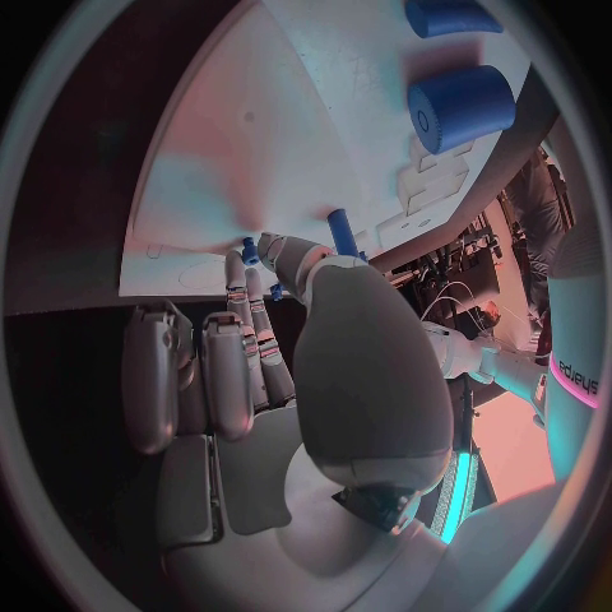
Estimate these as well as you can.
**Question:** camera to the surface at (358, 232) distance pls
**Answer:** 21.3 centimetres

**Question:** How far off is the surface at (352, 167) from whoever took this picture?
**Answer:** 10.6 centimetres

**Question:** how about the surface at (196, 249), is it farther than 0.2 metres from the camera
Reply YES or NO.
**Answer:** NO

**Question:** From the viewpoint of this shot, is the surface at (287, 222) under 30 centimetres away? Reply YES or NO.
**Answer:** YES

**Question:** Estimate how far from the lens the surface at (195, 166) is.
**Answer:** 6.5 centimetres

